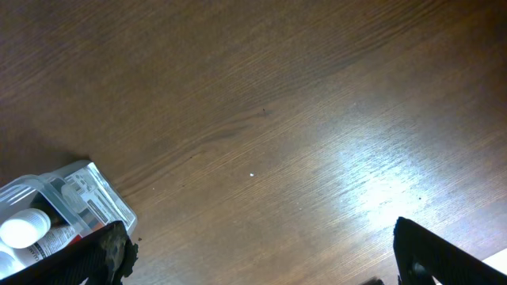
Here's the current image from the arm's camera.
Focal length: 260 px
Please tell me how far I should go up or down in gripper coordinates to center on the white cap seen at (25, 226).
down by 8.8 cm
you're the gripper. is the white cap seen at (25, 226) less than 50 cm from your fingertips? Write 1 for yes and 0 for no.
1
